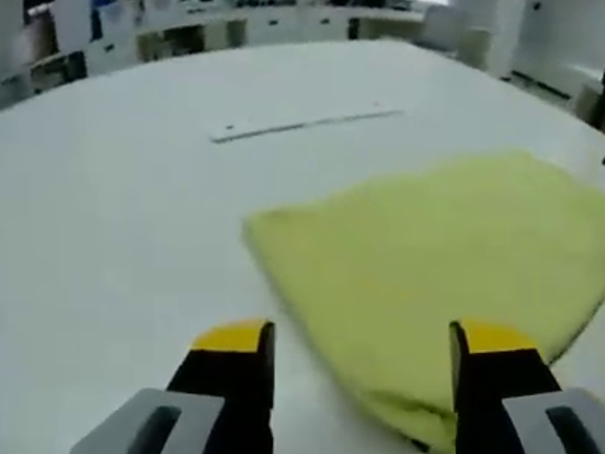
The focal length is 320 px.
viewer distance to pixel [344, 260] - 8.9in.
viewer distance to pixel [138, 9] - 62.6in.
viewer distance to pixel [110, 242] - 9.6in.
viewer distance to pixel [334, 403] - 6.0in.
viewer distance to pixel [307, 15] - 77.8in.
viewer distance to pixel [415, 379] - 6.1in.
